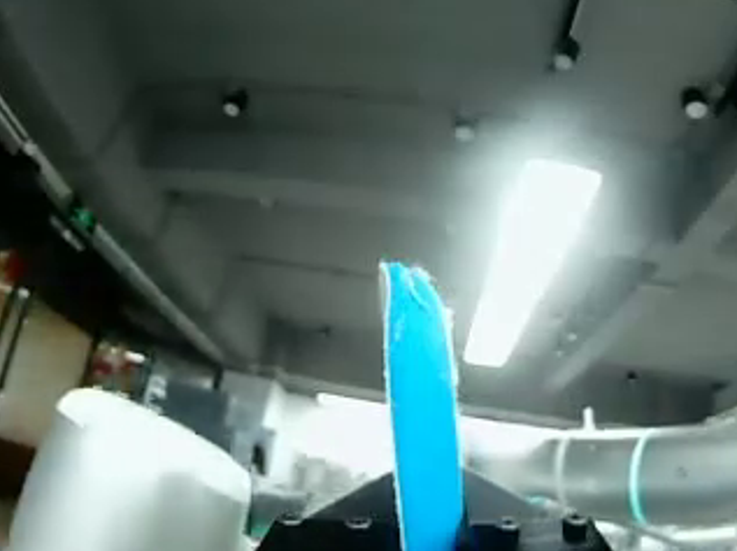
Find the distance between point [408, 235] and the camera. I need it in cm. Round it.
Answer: 294 cm
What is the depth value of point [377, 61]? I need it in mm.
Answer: 2063 mm
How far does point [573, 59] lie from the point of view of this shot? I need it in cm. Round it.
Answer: 173 cm
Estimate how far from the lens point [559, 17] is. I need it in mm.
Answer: 1627 mm
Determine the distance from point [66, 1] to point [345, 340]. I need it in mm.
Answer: 3631 mm
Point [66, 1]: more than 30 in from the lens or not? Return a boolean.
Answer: True
